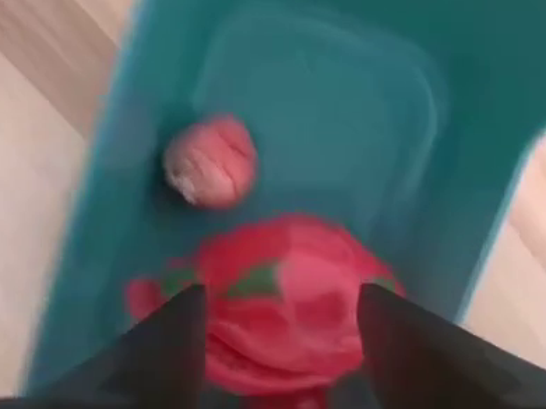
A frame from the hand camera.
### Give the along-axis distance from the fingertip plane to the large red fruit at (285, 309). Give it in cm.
Around 0.6 cm

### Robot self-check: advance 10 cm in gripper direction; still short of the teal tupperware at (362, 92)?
Nope

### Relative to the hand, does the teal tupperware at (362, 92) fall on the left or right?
Right

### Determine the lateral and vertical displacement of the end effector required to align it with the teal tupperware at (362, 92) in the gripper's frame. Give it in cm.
Right: 2.9 cm / up: 4.2 cm

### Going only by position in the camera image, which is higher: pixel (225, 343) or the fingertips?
The fingertips

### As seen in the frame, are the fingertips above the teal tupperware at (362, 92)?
Nope

